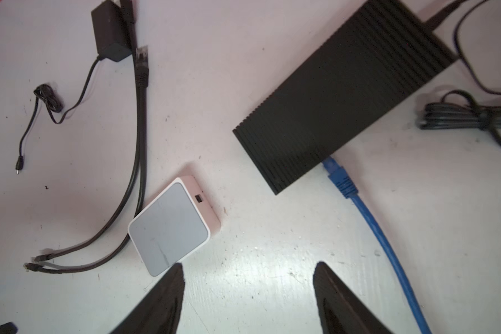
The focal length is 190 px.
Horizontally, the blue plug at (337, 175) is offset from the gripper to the right.
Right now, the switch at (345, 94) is 12.8 cm from the gripper tips.
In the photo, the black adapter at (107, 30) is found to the left of the gripper.
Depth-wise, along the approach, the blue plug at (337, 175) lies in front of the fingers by 6.5 cm.
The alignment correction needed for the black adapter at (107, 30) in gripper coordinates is 15.9 cm to the left and 12.2 cm up.
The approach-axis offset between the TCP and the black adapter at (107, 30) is 20.4 cm.
